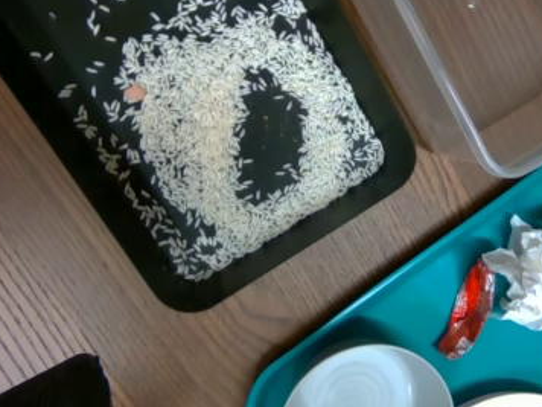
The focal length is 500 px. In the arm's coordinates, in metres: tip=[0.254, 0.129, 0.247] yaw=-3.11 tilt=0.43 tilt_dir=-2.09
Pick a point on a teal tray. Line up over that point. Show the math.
Teal tray: at (518, 358)
Going straight down, the gripper lands at: (256, 221)
Offset right in the image ≈ 0.205 m
Offset up in the image ≈ -0.116 m
Image right, in the arm's axes = (cos(yaw), sin(yaw)) = (cos(-3.11), sin(-3.11)) = (-1.000, -0.032)
Image up, in the arm's axes = (-sin(yaw), cos(yaw)) = (0.032, -1.000)
Move = offset right × image right + offset up × image up = 0.205 × (-1.000, -0.032) + (-0.116) × (0.032, -1.000) = (-0.209, 0.109) m
Goal = tip + move = (0.254, 0.129) + (-0.209, 0.109) = (0.045, 0.238) m
Distance to move = √((-0.209)² + 0.109²) = 0.236 m
Lined up to begin with (within 0.02 m)? 0.236 ≥ 0.02, so no
